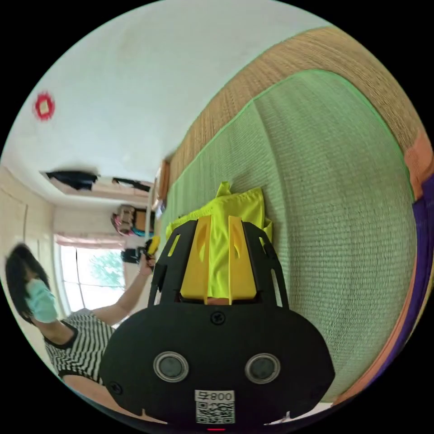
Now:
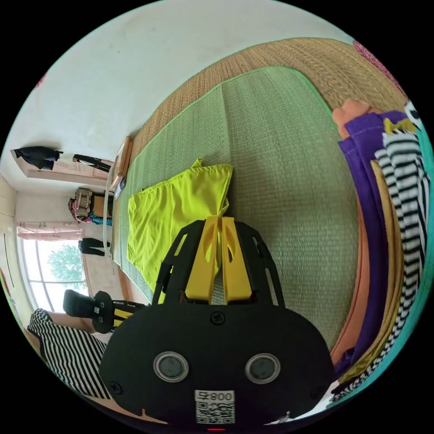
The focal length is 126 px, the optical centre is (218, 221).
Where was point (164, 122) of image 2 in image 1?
[198, 147]
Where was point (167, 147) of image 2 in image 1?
[205, 176]
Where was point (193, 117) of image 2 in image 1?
[229, 142]
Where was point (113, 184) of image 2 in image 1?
[154, 205]
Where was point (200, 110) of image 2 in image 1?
[236, 133]
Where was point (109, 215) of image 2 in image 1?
[151, 229]
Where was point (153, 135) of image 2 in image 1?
[189, 160]
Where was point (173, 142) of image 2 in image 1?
[211, 171]
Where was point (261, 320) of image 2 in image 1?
on the gripper
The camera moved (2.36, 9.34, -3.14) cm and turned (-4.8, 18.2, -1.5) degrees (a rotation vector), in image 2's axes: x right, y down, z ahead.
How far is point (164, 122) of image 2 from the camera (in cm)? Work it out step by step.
Same point in image 1: (198, 147)
Lens distortion: too large to triangulate
Depth ~ 49.4 cm
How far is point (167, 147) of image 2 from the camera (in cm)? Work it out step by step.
Same point in image 1: (205, 176)
Lens distortion: too large to triangulate
Depth ~ 44.7 cm
